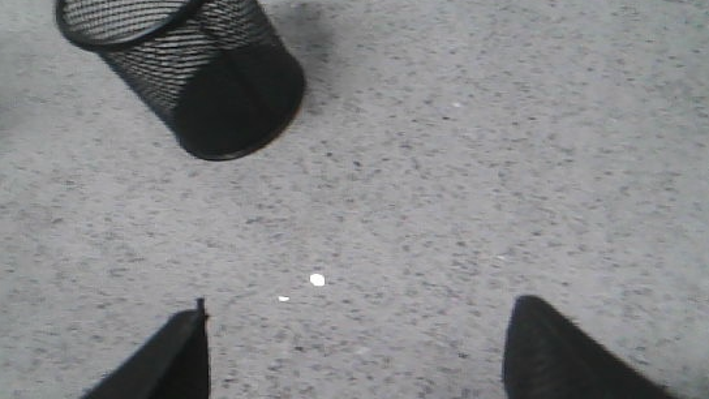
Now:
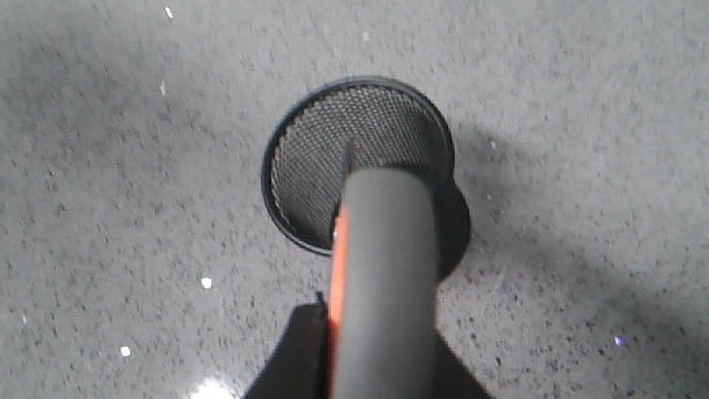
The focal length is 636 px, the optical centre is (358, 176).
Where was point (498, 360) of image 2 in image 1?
[356, 164]
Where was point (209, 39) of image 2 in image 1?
[30, 33]
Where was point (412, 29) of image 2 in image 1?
out of view
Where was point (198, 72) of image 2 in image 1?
[23, 60]
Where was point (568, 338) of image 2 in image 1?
[415, 121]
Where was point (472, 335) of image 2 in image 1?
[327, 155]
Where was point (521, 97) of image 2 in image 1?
out of view
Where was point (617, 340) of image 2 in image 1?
[457, 105]
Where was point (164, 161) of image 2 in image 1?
out of view
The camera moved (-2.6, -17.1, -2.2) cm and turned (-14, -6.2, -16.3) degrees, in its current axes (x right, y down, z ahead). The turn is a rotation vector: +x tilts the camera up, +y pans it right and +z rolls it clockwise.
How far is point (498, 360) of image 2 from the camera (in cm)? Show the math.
In image 1: (356, 164)
Lens distortion: small
With the camera's turn undone = (356, 164) rotated by (14, 6.2, 16.3) degrees = (452, 16)
Shift in y = 16 − 360 = -344 px
Pixels from centre = 16 − 176 = -160 px
Depth = (focal length × move down − pixels from centre × move ahead) / shift = (636 × (-17.1) − (-160) × (-2.2)) / (-344) = (-10875.6 − 352) / (-344) = -11227.6 / (-344) = 32.6 cm
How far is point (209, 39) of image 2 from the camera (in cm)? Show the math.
In image 1: (30, 33)
Lens distortion: small
With the camera's turn undone = (30, 33) rotated by (14, 6.2, 16.3) degrees = (161, -216)
Shift in y = -216 − 39 = -255 px
Pixels from centre = -216 − 176 = -392 px
Depth = (focal length × move down − pixels from centre × move ahead) / shift = (636 × (-17.1) − (-392) × (-2.2)) / (-255) = (-10875.6 − 862.4) / (-255) = -11738 / (-255) = 46.0 cm
